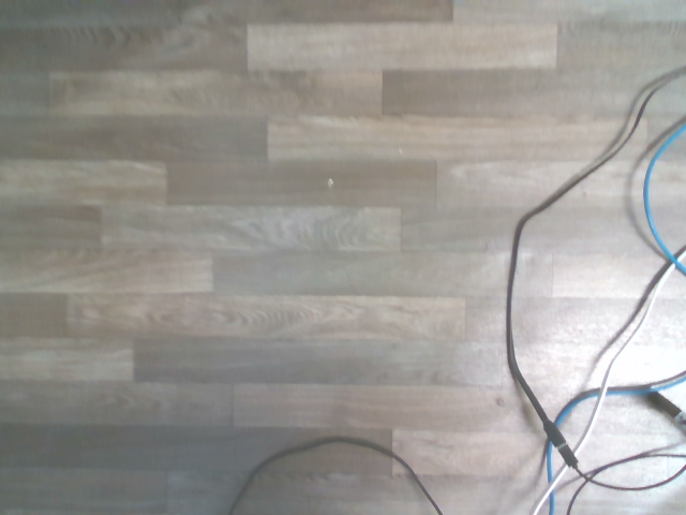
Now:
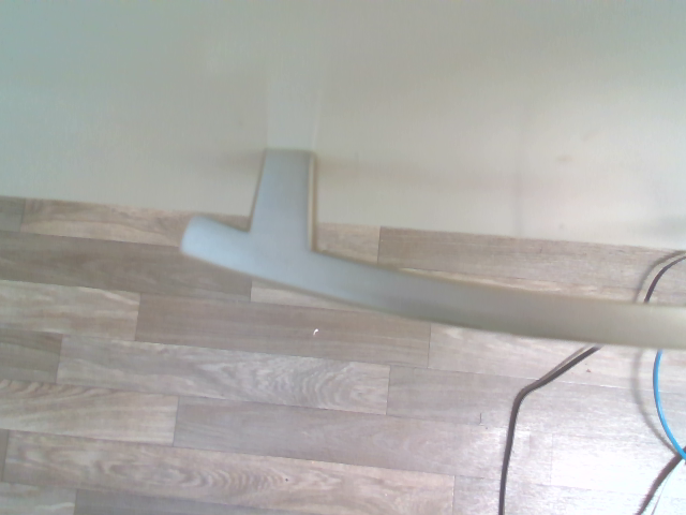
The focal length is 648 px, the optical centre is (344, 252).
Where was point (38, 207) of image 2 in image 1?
[59, 89]
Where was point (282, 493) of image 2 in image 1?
[314, 325]
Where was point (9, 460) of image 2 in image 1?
[69, 319]
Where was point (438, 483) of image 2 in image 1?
[452, 305]
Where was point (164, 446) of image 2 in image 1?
[206, 294]
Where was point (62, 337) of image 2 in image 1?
[101, 208]
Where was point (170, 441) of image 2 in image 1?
[211, 290]
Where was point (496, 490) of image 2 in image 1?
[503, 306]
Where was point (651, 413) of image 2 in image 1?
[643, 226]
